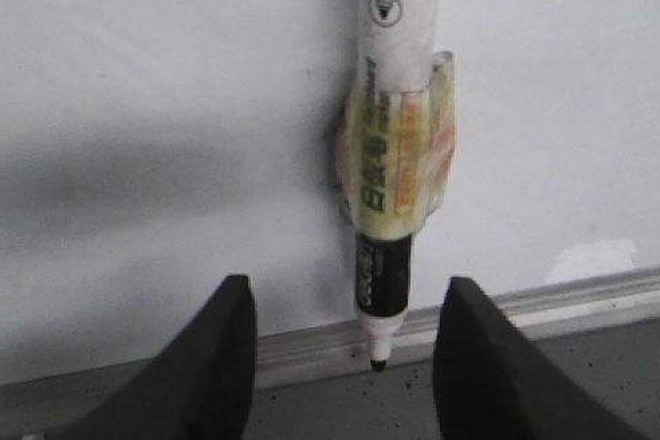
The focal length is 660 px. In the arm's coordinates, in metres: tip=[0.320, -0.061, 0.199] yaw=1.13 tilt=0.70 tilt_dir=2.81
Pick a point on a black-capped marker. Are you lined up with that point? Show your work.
Black-capped marker: at (393, 109)
Going straight down, the gripper lands at: (359, 341)
Error right in the picture ≈ 0.009 m
Error up in the picture ≈ 0.043 m
Picture right, in the arm's axes = (cos(yaw), sin(yaw)) = (cos(1.13), sin(1.13)) = (0.427, 0.904)
Picture up, in the arm's axes = (-sin(yaw), cos(yaw)) = (-0.904, 0.427)
Move = error right × picture right + error up × picture up = 0.009 × (0.427, 0.904) + 0.043 × (-0.904, 0.427) = (-0.035, 0.026) m
New position = tip + move = (0.320, -0.061) + (-0.035, 0.026) = (0.285, -0.035) m
Length of the move = √((-0.035)² + 0.026²) = 0.044 m
Lined up (within 0.02 m)? 0.044 ≥ 0.02, so no
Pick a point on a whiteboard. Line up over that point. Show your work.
Whiteboard: at (105, 82)
Going straight down, the gripper lands at: (359, 341)
Error right in the picture ≈ -0.057 m
Error up in the picture ≈ 0.054 m
Picture right, in the arm's axes = (cos(yaw), sin(yaw)) = (cos(1.13), sin(1.13)) = (0.427, 0.904)
Picture up, in the arm's axes = (-sin(yaw), cos(yaw)) = (-0.904, 0.427)
Move = error right × picture right + error up × picture up = -0.057 × (0.427, 0.904) + 0.054 × (-0.904, 0.427) = (-0.073, -0.028) m
New position = tip + move = (0.320, -0.061) + (-0.073, -0.028) = (0.247, -0.089) m
Length of the move = √((-0.073)² + (-0.028)²) = 0.078 m
Lined up to begin with (within 0.02 m)? 0.078 ≥ 0.02, so no
